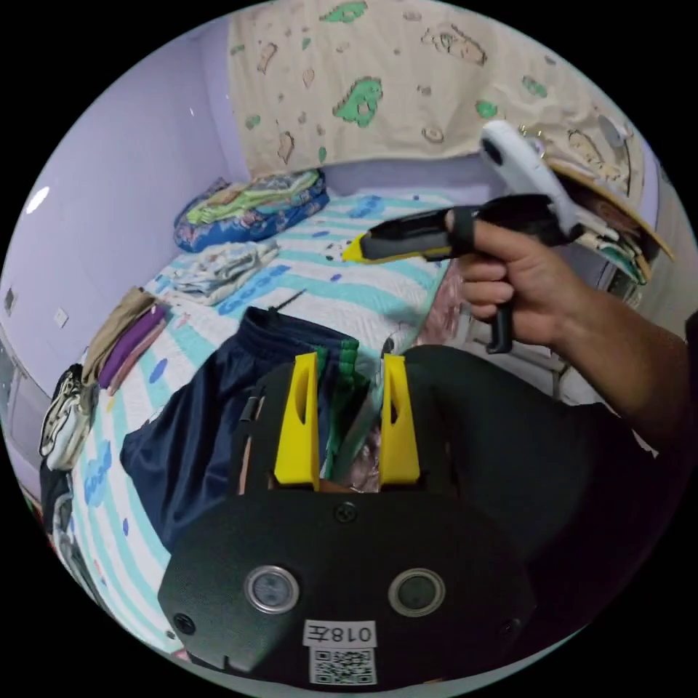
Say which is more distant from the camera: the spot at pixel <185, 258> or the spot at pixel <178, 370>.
The spot at pixel <185, 258>
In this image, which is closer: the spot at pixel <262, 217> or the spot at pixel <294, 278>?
The spot at pixel <294, 278>
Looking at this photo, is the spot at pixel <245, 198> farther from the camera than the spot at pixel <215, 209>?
Nope
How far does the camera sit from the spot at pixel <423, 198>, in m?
1.102 metres
